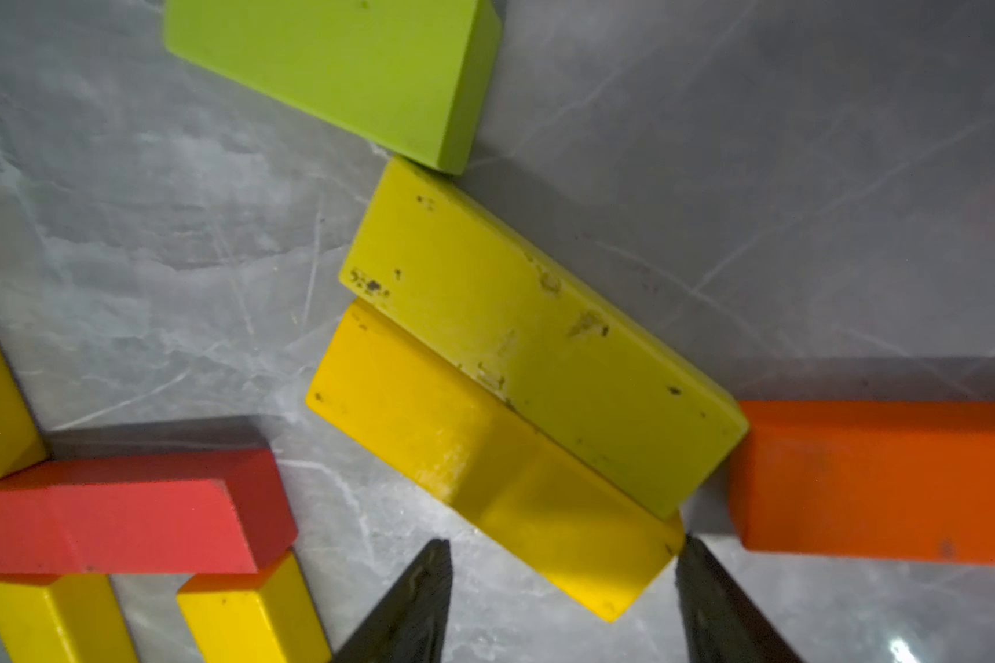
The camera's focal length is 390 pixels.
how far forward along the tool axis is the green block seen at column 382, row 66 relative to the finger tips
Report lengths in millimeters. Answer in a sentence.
The green block seen at column 382, row 66 lies ahead of the gripper tips, along the gripper axis, by 24 millimeters.
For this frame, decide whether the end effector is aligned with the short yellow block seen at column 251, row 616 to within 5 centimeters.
no
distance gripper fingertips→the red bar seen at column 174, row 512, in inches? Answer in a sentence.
The separation between the fingertips and the red bar seen at column 174, row 512 measures 4.1 inches.
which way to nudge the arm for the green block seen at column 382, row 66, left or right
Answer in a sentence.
The side of the gripper that the green block seen at column 382, row 66 is on is the left.
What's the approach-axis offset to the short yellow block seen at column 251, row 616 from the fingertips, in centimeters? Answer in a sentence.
Projected onto the approach axis, the distance from the fingertips to the short yellow block seen at column 251, row 616 comes to 0.5 centimeters.
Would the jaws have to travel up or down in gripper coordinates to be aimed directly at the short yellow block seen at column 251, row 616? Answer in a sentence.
For pointing at the short yellow block seen at column 251, row 616, the required vertical shift in gripper coordinates is down.
